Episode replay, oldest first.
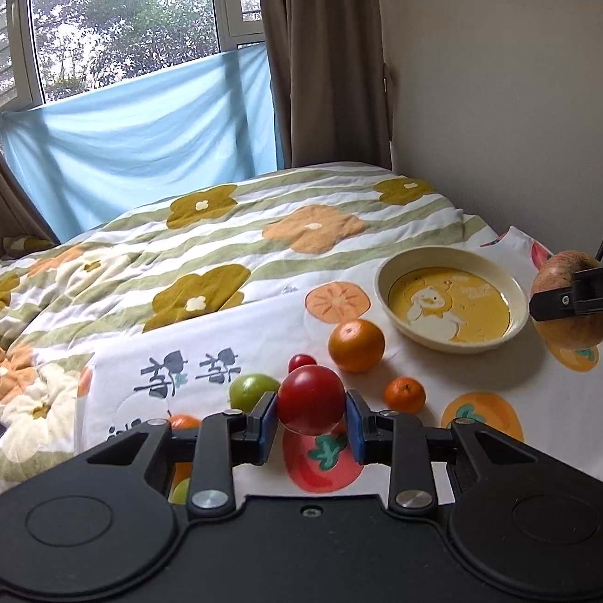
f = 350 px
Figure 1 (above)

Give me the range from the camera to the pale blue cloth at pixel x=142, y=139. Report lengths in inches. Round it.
Approximately 50 inches.
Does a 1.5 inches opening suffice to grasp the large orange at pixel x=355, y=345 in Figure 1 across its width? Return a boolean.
False
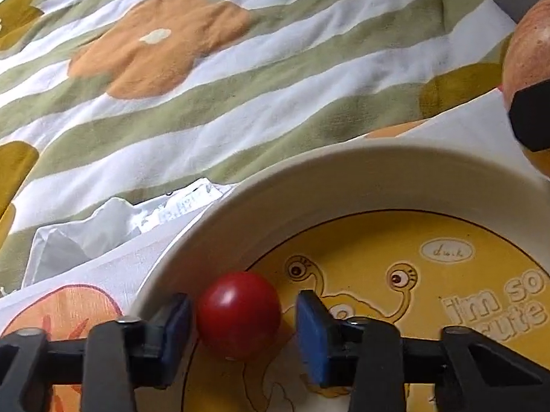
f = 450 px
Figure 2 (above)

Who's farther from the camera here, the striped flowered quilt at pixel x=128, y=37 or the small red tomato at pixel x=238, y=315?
The striped flowered quilt.
